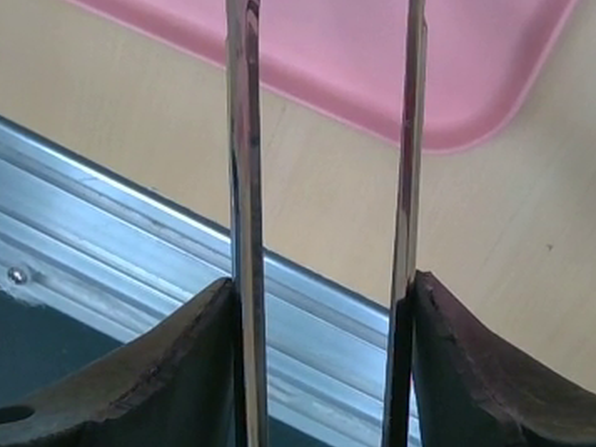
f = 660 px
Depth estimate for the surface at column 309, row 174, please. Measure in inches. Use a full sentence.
The camera is separated from the surface at column 309, row 174 by 10.7 inches.
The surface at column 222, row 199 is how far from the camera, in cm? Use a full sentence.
Seen from the camera, the surface at column 222, row 199 lies at a depth of 29.0 centimeters.
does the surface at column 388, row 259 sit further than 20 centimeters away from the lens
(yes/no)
Yes.
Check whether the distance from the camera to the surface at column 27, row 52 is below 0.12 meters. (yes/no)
No.
